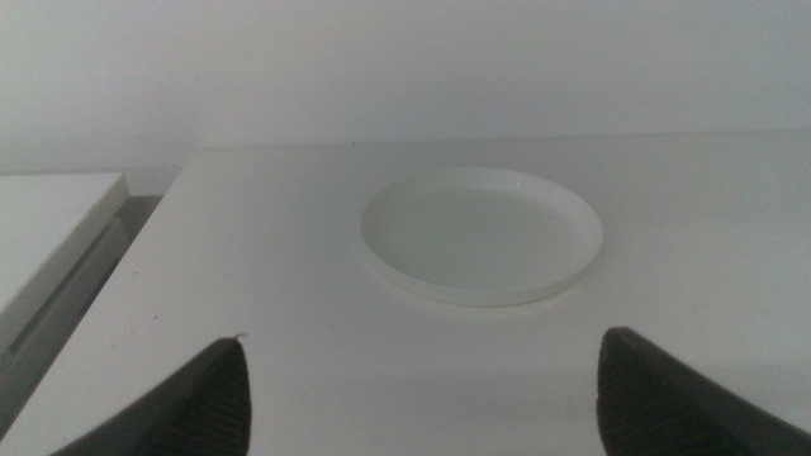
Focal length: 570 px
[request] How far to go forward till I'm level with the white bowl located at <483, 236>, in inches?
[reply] 12.7in.
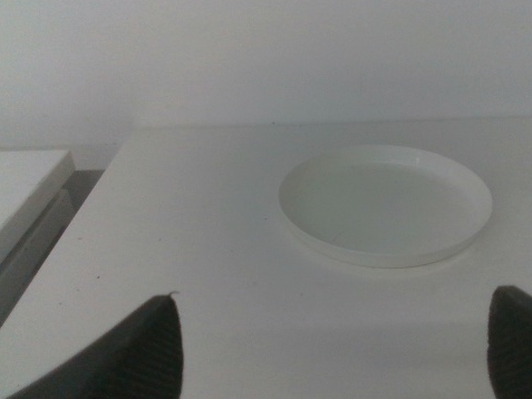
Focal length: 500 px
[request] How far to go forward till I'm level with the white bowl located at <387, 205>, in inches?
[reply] 12.7in.
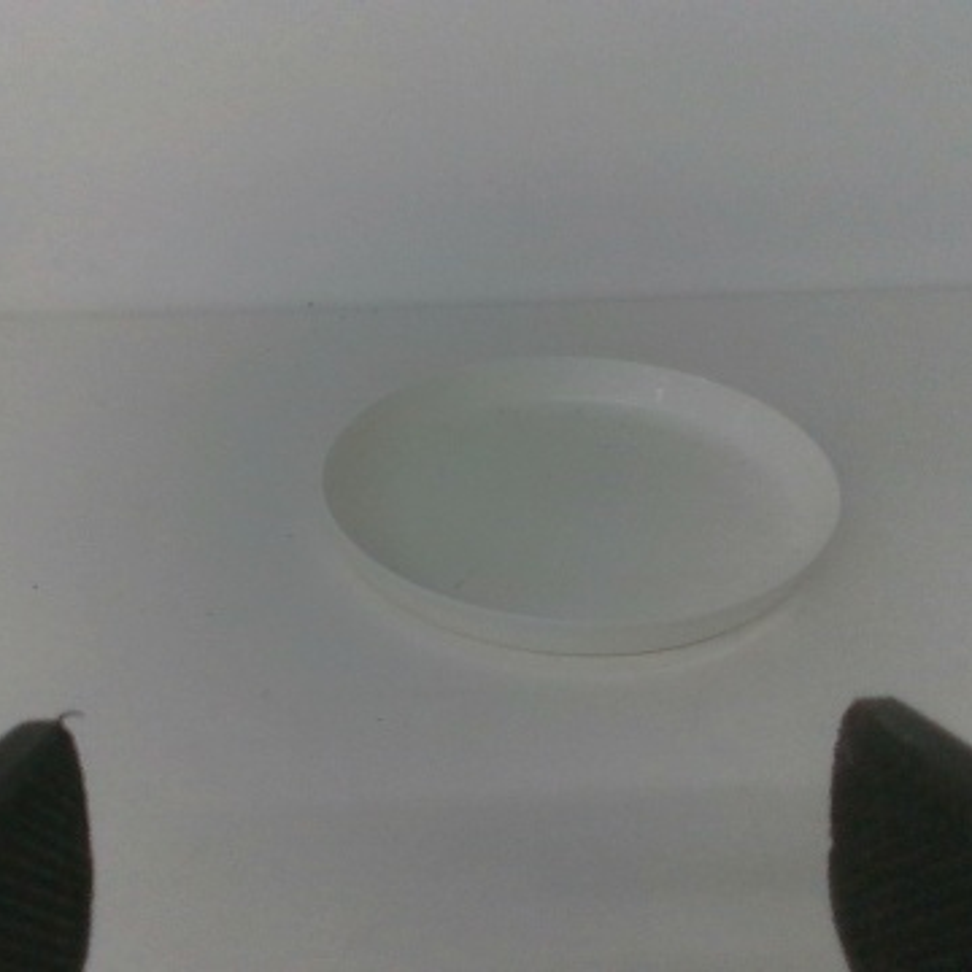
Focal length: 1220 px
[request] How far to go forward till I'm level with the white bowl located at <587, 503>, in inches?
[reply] 12.7in.
